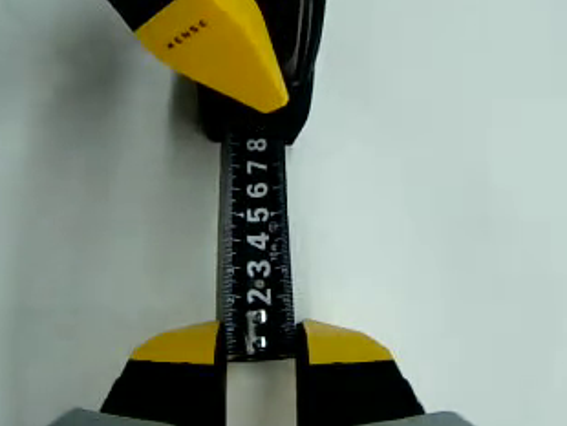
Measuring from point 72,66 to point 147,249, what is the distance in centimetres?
11.0

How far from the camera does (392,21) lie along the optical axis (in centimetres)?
19.9

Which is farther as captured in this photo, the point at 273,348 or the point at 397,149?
the point at 397,149

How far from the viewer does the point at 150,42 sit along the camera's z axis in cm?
9.0

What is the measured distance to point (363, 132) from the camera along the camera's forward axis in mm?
169

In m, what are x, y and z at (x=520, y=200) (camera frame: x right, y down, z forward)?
(0.115, -0.001, 0.164)

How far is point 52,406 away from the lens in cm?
11.7

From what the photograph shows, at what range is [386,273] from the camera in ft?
0.485

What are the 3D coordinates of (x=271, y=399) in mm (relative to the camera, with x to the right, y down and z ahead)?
(-3, 68, 128)

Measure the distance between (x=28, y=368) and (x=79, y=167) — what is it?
0.090 metres

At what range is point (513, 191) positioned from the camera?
0.165m

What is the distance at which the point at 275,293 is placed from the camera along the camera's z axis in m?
0.124

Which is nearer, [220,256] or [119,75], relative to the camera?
[220,256]

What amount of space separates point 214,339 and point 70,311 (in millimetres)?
69

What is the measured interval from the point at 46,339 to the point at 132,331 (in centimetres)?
3.7

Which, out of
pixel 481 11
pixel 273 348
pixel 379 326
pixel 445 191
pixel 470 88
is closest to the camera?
pixel 273 348

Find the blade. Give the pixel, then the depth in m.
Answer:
[255, 227], 0.130 m

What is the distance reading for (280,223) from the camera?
0.434 ft
